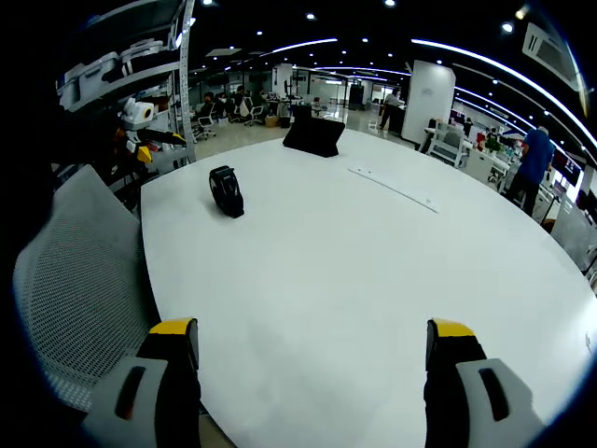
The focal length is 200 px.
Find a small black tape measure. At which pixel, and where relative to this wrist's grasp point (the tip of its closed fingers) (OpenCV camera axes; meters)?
(227,190), offset (-0.154, -0.135, 0.226)

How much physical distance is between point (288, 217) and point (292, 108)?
5388 mm

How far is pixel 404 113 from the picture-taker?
4512 mm

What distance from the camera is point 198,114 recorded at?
3661 mm

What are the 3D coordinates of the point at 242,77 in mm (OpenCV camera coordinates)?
(-2019, -4887, 4726)

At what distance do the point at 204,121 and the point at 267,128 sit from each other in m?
1.591

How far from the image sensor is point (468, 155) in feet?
6.640

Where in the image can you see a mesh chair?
(76, 309)

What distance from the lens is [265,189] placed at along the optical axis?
1.553 feet

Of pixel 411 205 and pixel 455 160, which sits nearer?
pixel 411 205

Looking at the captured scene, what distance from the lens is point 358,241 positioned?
1.123 feet

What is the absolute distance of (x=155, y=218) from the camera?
37.0 cm

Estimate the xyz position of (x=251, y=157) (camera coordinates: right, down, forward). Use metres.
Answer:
(-0.194, -0.257, 0.655)

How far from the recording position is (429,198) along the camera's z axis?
0.494 meters

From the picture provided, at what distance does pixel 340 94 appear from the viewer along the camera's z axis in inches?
212.15

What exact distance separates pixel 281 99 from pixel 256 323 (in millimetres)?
5607

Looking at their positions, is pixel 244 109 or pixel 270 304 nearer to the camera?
pixel 270 304

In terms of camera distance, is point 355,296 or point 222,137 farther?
point 222,137

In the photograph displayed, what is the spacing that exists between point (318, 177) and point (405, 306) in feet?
1.307
